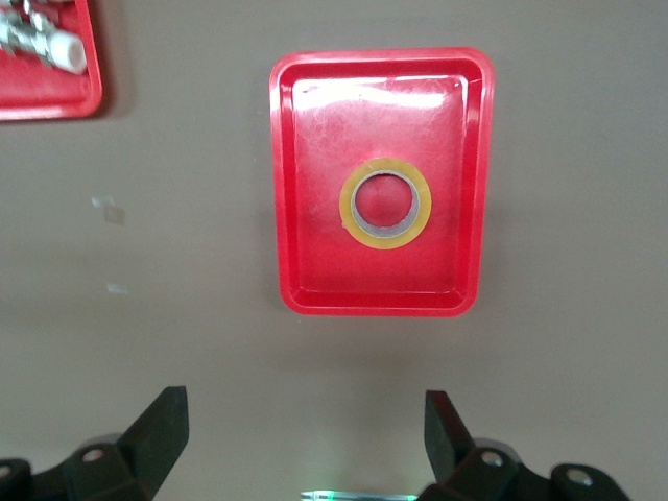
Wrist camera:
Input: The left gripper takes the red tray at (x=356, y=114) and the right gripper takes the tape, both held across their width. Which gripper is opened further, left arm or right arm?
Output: left arm
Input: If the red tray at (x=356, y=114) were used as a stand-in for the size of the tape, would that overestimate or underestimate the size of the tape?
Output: overestimate
